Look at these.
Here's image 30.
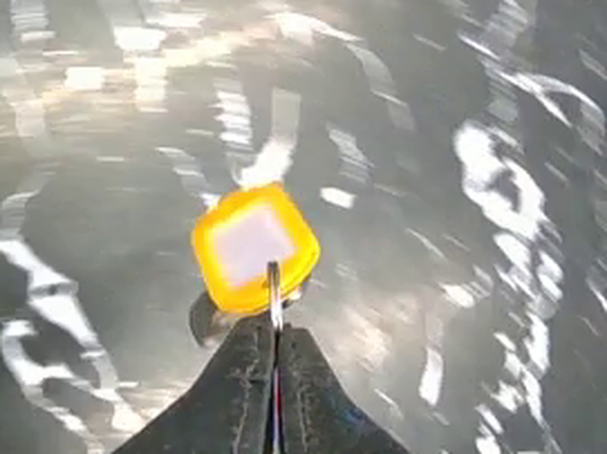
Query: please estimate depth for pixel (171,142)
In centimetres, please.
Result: 27.8 centimetres.
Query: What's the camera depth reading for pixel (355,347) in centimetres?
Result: 30.0 centimetres.
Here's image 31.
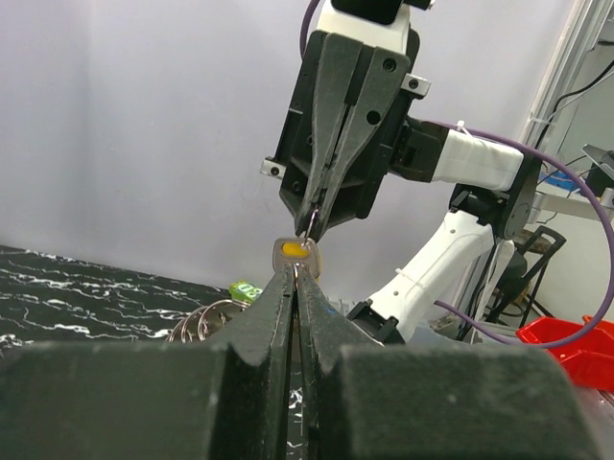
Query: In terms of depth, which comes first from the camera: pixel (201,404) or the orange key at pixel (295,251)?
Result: Pixel (201,404).
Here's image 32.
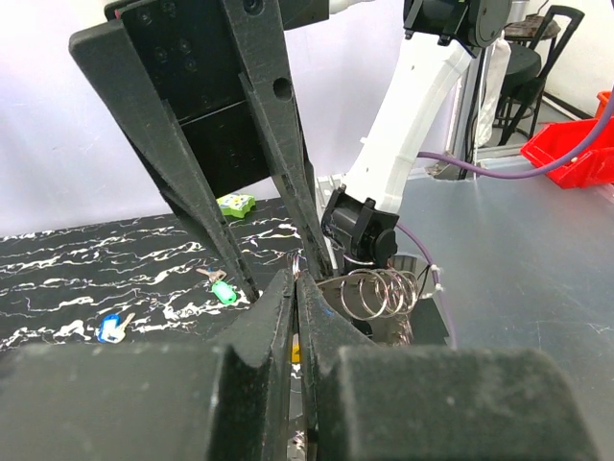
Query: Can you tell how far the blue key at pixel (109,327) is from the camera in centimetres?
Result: 52.5 centimetres.
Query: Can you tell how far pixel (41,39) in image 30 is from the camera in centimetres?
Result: 26.5 centimetres.
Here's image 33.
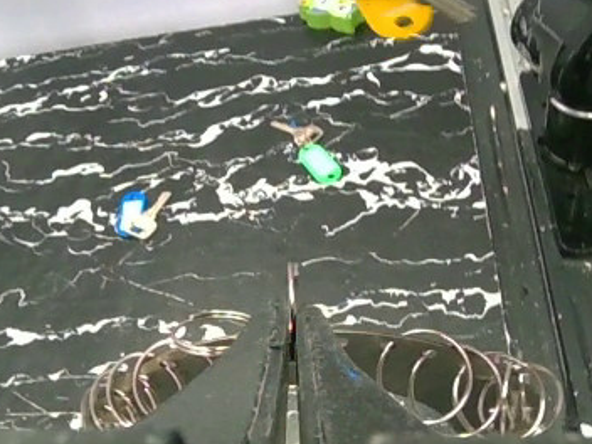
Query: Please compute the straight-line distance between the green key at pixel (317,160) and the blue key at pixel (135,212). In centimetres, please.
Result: 16.0 centimetres.
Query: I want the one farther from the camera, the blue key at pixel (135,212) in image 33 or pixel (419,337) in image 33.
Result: The blue key at pixel (135,212) in image 33.
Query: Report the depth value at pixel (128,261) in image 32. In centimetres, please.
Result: 63.5 centimetres.
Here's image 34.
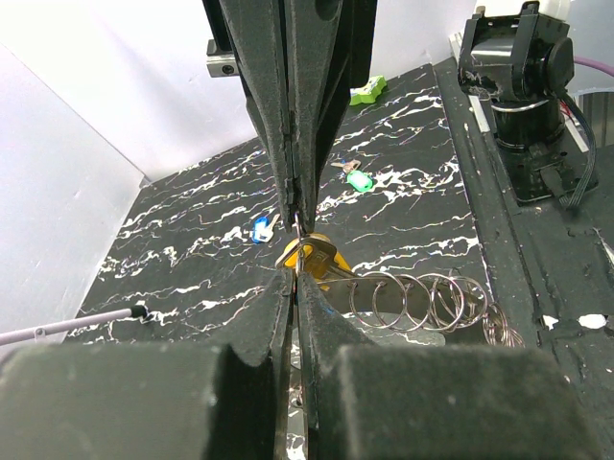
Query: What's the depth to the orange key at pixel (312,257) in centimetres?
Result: 14.8 centimetres.
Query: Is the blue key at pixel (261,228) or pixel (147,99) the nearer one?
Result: The blue key at pixel (261,228).
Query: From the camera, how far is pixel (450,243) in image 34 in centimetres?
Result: 39.8 centimetres.
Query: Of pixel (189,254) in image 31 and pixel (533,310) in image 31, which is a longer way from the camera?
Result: Pixel (533,310) in image 31.
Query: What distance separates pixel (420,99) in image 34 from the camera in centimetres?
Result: 57.3 centimetres.
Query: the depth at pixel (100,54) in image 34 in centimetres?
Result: 69.6 centimetres.
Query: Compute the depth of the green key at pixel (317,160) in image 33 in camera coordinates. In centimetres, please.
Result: 55.8 centimetres.
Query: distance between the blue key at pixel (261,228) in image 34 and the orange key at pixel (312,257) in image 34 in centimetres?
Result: 42.9 centimetres.
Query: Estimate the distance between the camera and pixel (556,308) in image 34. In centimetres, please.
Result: 31.4 centimetres.
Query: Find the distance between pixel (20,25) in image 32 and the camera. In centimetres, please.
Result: 54.5 centimetres.
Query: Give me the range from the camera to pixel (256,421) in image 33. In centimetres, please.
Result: 8.2 centimetres.
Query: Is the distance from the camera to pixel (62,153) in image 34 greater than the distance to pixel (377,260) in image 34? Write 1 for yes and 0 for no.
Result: 1
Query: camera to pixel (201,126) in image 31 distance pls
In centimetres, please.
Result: 68.5 centimetres.
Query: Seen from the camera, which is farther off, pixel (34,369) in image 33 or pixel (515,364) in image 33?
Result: Pixel (34,369) in image 33.
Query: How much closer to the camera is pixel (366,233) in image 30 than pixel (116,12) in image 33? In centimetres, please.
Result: 45.9 centimetres.
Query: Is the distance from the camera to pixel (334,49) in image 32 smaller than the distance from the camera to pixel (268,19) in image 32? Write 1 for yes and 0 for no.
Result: 0
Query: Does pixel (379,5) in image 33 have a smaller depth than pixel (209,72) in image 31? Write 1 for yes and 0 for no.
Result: 1
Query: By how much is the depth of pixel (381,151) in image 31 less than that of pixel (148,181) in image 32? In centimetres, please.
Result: 48.7 centimetres.
